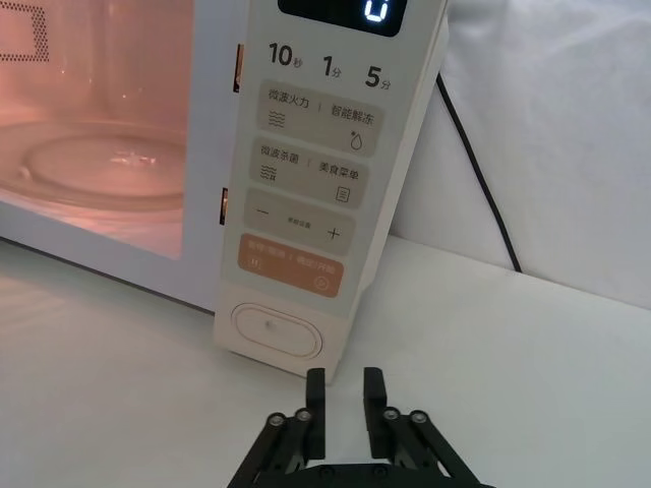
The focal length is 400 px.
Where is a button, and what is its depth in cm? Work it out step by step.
Location: (268, 327)
Opposite edges: (232, 316), (321, 345)
Size in pixels = √((321 − 232)² + (345 − 316)²) = 94 px
Physical size ≈ 5.7 cm
Distance from the camera = focal length × physical size ÷ size in pixels = 400 × 5.7 ÷ 94 = 24.3 cm
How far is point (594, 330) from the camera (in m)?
0.400
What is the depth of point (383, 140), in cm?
18.0
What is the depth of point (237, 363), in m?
0.266
